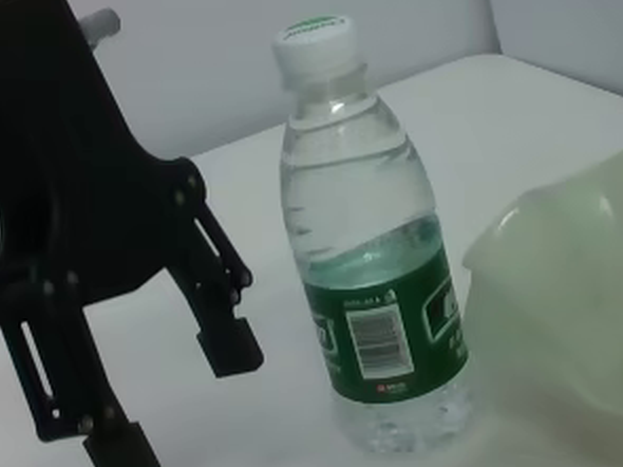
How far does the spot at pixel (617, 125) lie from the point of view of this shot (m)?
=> It's about 0.791 m away.
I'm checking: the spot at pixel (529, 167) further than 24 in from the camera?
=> Yes.
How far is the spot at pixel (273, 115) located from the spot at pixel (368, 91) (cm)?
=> Approximately 47.7 cm.
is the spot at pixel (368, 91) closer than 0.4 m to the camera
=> No.
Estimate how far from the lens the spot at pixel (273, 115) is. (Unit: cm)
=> I'd say 96.3 cm.
